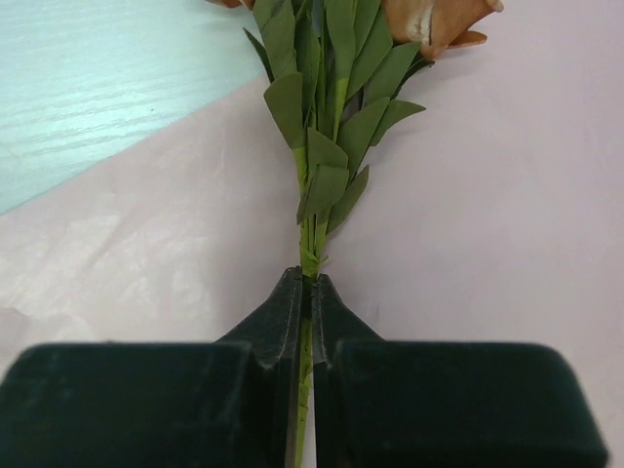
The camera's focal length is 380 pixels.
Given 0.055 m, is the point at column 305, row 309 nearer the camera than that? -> No.
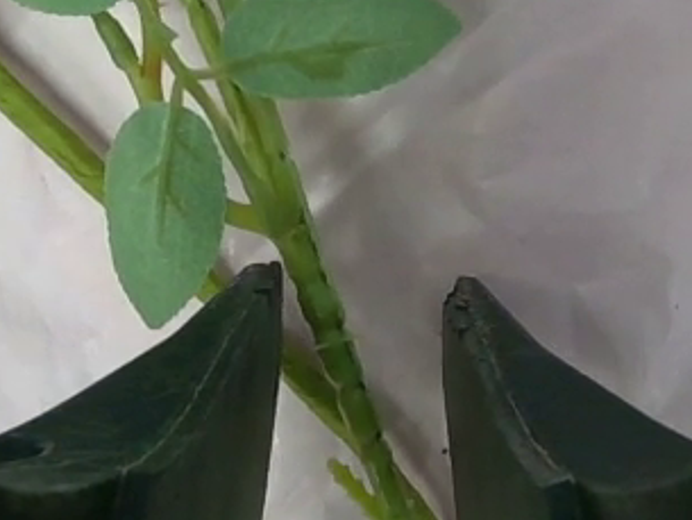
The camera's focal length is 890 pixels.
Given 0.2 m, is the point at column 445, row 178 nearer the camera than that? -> Yes.
